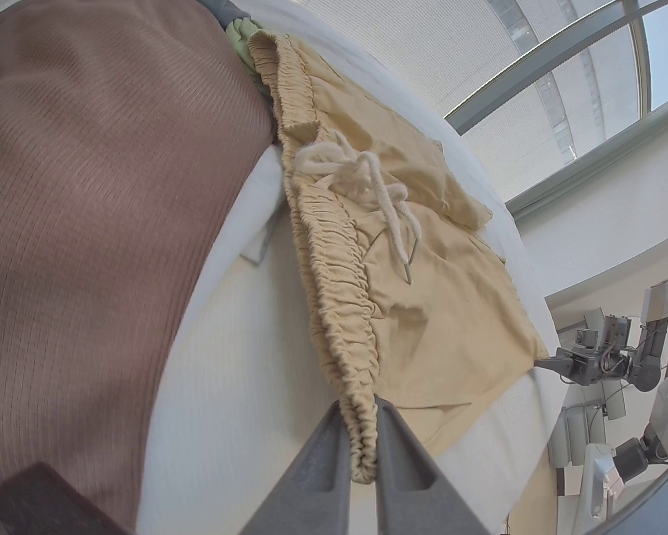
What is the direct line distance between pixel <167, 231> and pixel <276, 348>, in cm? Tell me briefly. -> The Euclidean distance from pixel <167, 231> to pixel <276, 348> measures 7 cm.
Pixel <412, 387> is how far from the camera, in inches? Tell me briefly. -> Pixel <412, 387> appears at a camera distance of 5 in.
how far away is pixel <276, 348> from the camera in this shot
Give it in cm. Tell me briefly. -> Pixel <276, 348> has a depth from the camera of 11 cm.
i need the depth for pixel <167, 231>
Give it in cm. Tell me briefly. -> The camera is separated from pixel <167, 231> by 8 cm.
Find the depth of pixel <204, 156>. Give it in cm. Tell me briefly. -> Pixel <204, 156> lies at roughly 10 cm from the camera.
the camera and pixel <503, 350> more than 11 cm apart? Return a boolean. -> true
